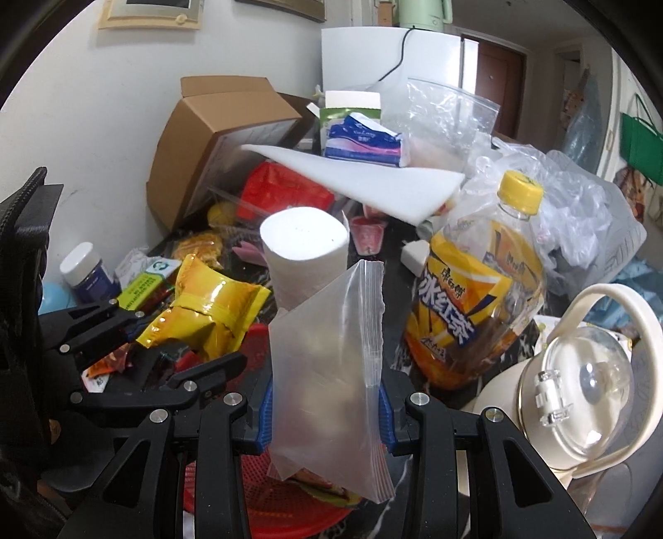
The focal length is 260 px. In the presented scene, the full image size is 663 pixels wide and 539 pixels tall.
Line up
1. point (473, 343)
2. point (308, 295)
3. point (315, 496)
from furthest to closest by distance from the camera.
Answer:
1. point (308, 295)
2. point (473, 343)
3. point (315, 496)

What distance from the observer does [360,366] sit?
0.290ft

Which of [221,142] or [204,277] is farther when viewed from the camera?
[221,142]

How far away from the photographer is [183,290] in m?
0.143

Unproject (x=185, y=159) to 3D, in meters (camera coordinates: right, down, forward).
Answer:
(-0.193, -0.170, 0.280)

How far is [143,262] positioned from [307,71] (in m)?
0.837

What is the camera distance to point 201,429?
0.199ft

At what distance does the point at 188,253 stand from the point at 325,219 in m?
0.253

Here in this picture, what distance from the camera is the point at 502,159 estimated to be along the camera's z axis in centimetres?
24.2

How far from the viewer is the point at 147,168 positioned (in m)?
0.351

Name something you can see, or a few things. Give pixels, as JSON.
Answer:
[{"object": "basket", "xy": [248, 493]}, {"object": "clear zip bag", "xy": [332, 353]}, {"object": "cream kettle", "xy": [580, 382]}]

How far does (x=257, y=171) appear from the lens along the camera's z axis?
0.354m

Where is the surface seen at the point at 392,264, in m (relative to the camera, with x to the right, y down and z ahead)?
(0.094, -0.027, 0.354)

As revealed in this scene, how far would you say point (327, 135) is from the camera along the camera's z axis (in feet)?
1.516

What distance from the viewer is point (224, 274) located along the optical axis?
33.9 centimetres

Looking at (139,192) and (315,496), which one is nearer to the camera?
(315,496)

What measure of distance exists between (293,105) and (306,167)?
29.9cm

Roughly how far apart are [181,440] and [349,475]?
75 mm
